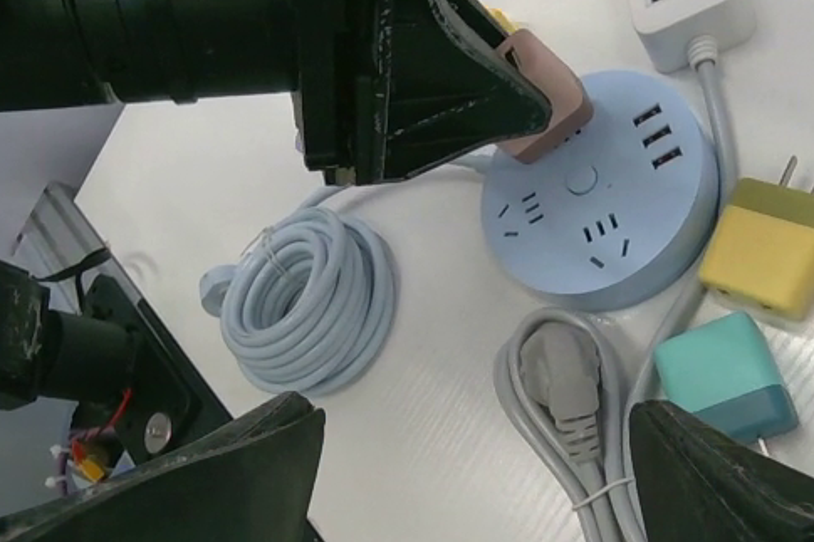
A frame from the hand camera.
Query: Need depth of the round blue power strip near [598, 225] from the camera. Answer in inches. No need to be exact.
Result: around 11 inches
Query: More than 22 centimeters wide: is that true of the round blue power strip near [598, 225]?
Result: nope
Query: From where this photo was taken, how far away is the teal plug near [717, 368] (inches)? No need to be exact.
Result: around 10 inches
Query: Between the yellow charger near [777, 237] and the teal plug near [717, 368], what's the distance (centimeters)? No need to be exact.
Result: around 5 centimeters
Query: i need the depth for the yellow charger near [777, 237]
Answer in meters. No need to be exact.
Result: around 0.25 meters
